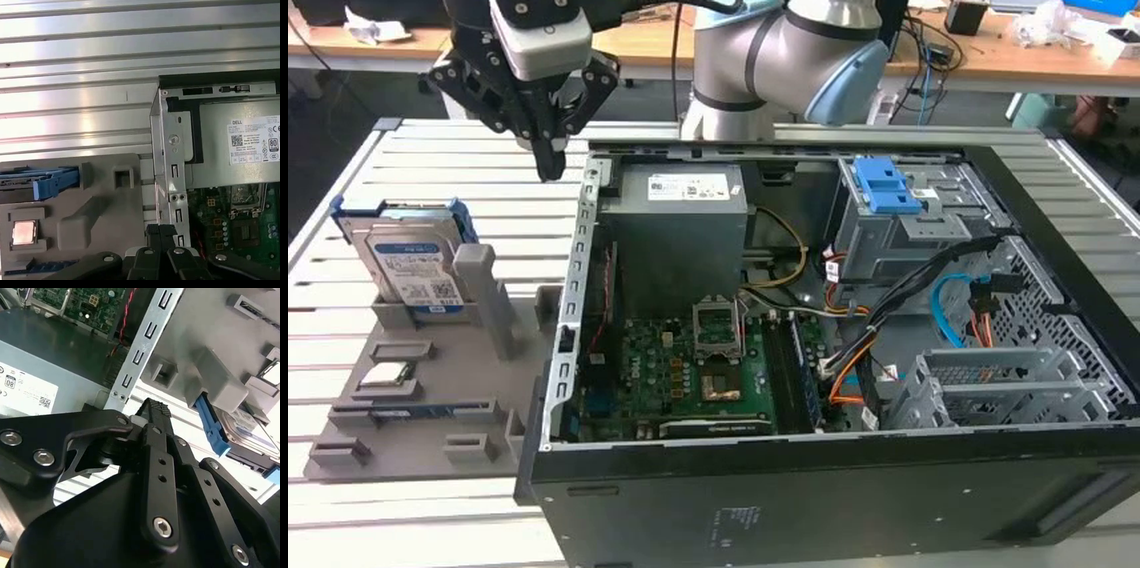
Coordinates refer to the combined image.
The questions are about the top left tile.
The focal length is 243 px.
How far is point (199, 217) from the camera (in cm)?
35.2
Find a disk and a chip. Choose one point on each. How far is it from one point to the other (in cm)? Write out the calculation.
Disk: at (11, 185), depth ~ 22.0 cm
Chip: at (25, 233), depth ~ 35.3 cm
Gap in the image plane ~ 10.8 cm
Depth gap = 35.3 - 22.0 = 13.3 cm
Straight-line distance = sqrt(gap in the image plane**2 + depth gap**2) = sqrt(10.8**2 + 13.3**2) = 17.1 cm
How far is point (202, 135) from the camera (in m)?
0.22
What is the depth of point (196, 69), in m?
0.39
